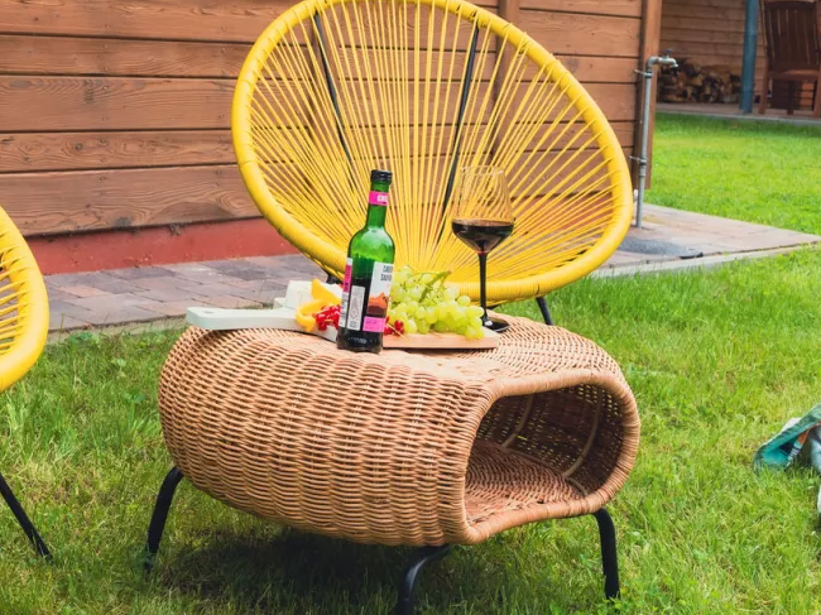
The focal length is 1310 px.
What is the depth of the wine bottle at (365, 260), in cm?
194.1
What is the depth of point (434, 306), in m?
2.03
